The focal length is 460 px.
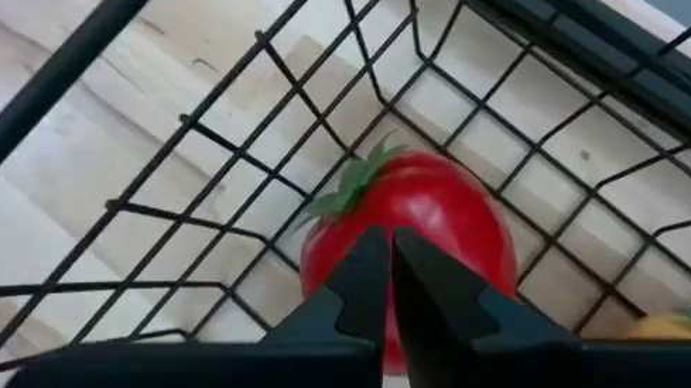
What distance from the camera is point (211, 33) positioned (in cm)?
20.2

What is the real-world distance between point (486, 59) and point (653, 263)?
0.10 meters

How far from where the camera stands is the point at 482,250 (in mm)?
132

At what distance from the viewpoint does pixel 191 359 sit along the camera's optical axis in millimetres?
35

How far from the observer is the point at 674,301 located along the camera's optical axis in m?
0.18

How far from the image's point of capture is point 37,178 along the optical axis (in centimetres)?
20.4

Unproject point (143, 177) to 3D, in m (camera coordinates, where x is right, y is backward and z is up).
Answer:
(-0.045, -0.103, 0.004)

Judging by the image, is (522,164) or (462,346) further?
(522,164)

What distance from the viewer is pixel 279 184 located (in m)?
0.19

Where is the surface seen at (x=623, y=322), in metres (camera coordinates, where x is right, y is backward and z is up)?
(0.108, -0.178, -0.050)

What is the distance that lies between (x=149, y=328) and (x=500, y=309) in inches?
6.65

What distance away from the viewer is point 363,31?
19.6cm

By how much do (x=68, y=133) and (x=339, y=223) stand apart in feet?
0.48

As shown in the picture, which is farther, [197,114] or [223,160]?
[223,160]

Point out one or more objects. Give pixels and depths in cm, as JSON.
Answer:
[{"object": "red tomato", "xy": [455, 215], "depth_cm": 13.2}]

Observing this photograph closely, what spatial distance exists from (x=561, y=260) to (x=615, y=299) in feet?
0.08

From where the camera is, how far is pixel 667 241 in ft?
0.58

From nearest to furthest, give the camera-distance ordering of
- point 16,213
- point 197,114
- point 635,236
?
point 197,114 → point 635,236 → point 16,213
